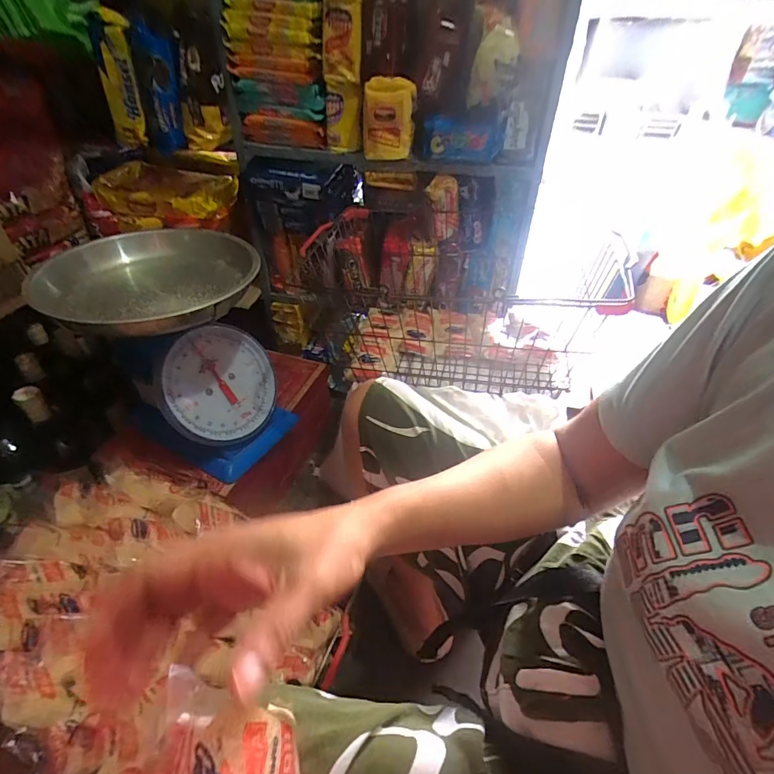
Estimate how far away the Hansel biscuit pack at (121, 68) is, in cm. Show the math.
Endpoints: (105, 6), (129, 147)
Real span ≈ 22.1 cm
Apparent span = √((129 - 105)² + (147 - 6)²) = 143 px
Focal length ≈ 420 px
Depth = focal length · real span / apparent span = 420 · 22.1 / 143 = 64.9 cm
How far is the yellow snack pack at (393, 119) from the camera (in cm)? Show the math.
Endpoints: (391, 76), (387, 161)
Real span ≈ 13.6 cm
Apparent span = √((391 - 387)² + (161 - 76)²) = 85 px
Depth = focal length · real span / apparent span = 420 · 13.6 / 85 = 67.2 cm
